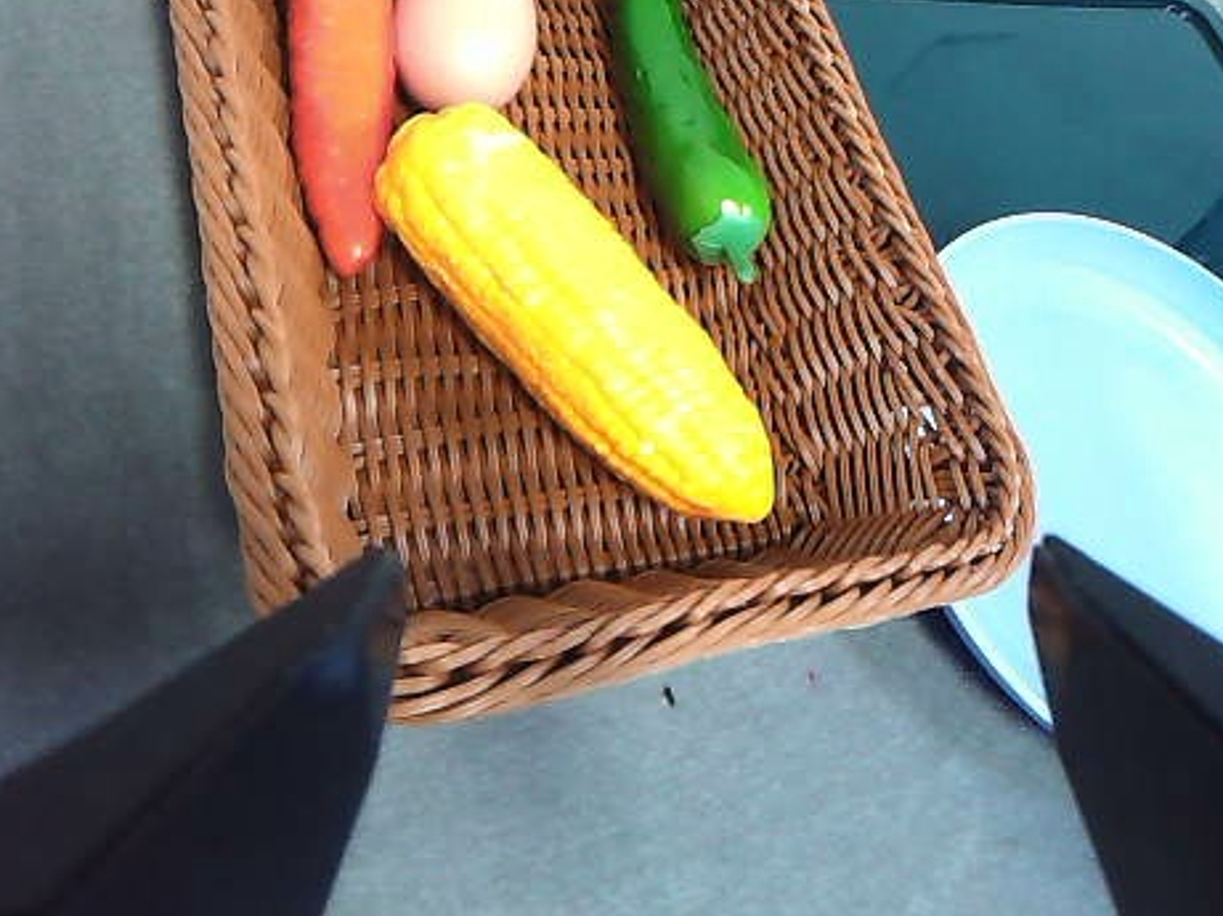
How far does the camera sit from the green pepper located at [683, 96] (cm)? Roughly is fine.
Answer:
39 centimeters
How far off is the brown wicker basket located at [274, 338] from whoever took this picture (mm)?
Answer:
260 millimeters
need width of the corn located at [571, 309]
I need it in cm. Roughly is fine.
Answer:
4 centimeters
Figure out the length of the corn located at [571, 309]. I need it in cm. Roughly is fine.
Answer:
14 centimeters
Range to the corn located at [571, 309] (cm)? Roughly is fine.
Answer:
31 centimeters
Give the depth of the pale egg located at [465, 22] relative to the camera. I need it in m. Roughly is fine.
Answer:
0.35 meters
